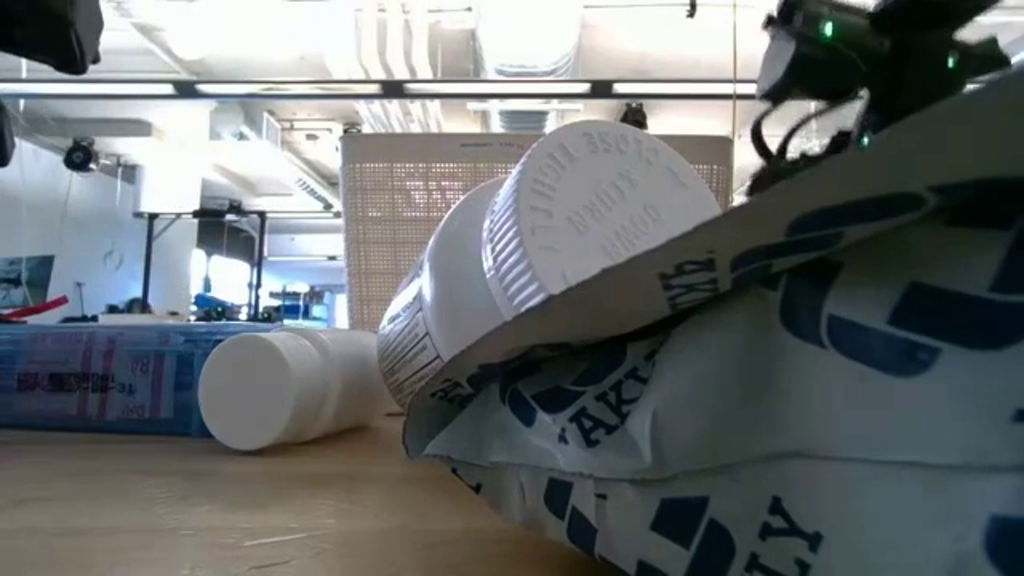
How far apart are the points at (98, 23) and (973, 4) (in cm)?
52.9
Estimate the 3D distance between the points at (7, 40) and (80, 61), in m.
0.03
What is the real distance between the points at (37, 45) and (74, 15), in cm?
3.8
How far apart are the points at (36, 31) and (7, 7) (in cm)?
1.3
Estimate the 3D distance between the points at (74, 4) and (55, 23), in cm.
1.8
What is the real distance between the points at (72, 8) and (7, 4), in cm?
2.9
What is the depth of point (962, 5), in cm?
35.1
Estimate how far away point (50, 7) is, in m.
0.24
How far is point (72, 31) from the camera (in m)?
0.25
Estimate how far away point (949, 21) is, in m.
0.37
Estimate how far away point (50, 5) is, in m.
0.24
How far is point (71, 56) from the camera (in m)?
0.26
